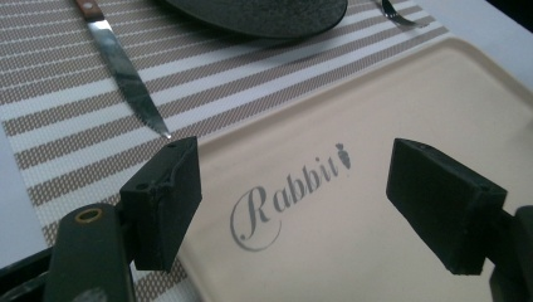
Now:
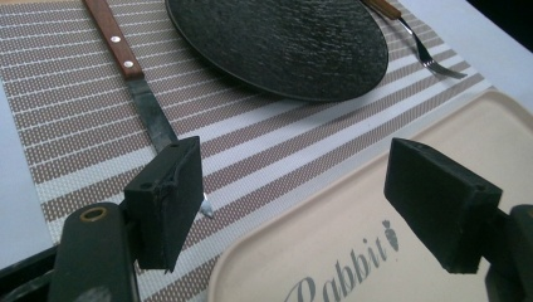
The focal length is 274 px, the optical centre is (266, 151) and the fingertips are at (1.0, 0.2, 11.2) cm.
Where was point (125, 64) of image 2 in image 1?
[84, 6]
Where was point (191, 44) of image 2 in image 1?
out of view
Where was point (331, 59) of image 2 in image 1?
[289, 4]
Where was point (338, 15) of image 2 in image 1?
out of view
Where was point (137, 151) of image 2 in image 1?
[97, 82]
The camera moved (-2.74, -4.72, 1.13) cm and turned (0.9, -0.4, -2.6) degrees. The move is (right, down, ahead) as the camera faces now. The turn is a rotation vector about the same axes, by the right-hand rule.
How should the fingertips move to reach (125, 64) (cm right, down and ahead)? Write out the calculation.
Same point in image 1: (84, 6)
Lens distortion: small
With the camera's turn undone = (84, 6) rotated by (-0.9, 0.4, 2.6) degrees = (95, 4)
Parallax in y = 4 − 64 = -60 px
Pixels from centre = 4 − 151 = -147 px
Depth = (focal length × move down − pixels from centre × move ahead) ÷ parallax = (274 × (-4.72) − (-147) × 1.13) ÷ (-60) = (-1293.28 − (-166.11)) ÷ (-60) = -1127.17 ÷ (-60) = 18.8 cm
Right of the camera = (x − centre x) × depth ÷ focal length = (125 − 266) × 18.8 ÷ 274 = -9.7 cm
Down from the camera = (y − centre y) × depth ÷ focal length = (64 − 151) × 18.8 ÷ 274 = -6.0 cm
From the fingertips = (right, down, depth) − fingertips = (-9.7, -6.0, 18.8) − (1.0, 0.2, 11.2) = (-10.7, -6.2, 7.6) cm
Between the fingers? no
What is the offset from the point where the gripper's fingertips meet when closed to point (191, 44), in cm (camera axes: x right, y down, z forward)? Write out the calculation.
Same point in image 1: out of view, so can't triangulate
Estimated depth ≈ 19.2 cm
Right of the camera = (x − centre x) × depth ÷ focal length = (191 − 266) × 19.2 ÷ 274 = -5.3 cm
Down from the camera = (y − centre y) × depth ÷ focal length = (44 − 151) × 19.2 ÷ 274 = -7.5 cm
From the fingertips = (right, down, depth) − fingertips = (-5.3, -7.5, 19.2) − (1.0, 0.2, 11.2) = (-6.3, -7.7, 8.0) cm
Between the fingers? no
